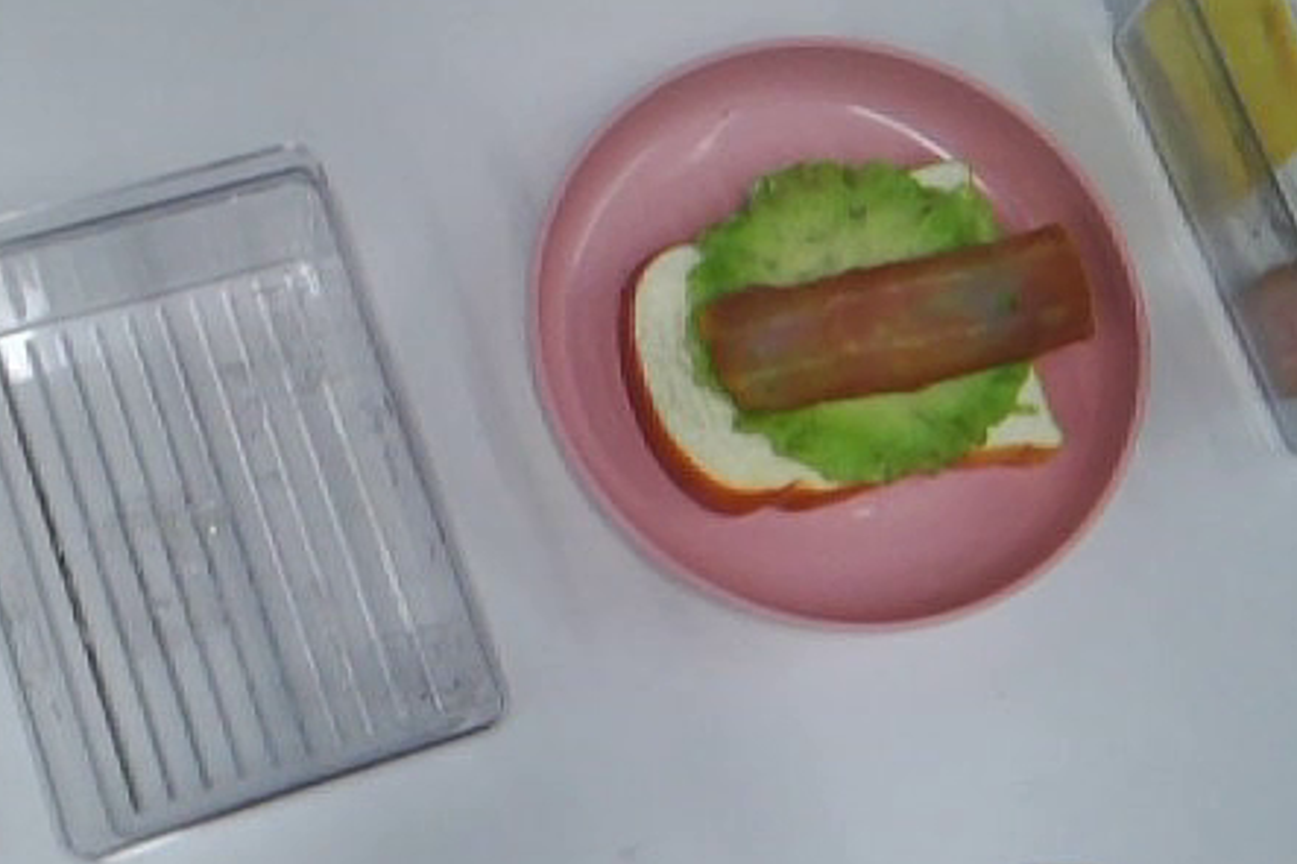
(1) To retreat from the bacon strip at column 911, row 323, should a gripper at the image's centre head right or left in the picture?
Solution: left
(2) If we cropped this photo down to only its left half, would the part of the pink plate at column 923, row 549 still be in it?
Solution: no
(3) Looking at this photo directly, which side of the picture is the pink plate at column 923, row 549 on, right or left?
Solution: right
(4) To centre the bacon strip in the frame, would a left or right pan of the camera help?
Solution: right
